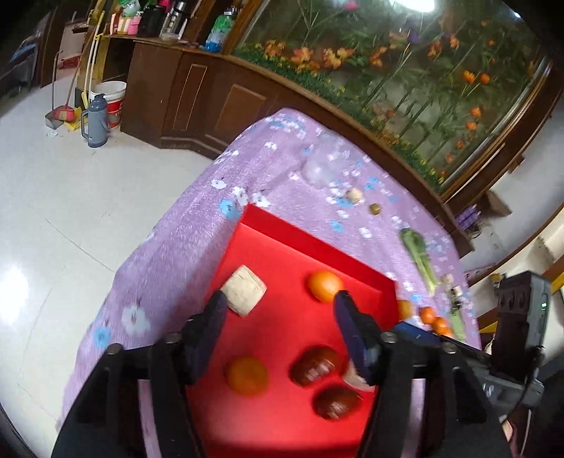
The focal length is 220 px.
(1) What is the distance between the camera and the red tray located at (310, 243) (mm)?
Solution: 252mm, roughly.
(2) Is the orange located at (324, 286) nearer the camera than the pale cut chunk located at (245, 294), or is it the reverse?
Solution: That would be the pale cut chunk.
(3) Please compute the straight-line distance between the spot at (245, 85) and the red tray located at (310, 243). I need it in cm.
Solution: roughly 121.0cm
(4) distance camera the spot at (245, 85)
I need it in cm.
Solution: Roughly 102.7cm from the viewpoint.
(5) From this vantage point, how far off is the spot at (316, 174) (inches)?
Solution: Approximately 14.1in.
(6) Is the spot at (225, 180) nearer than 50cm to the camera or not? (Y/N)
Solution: Y.
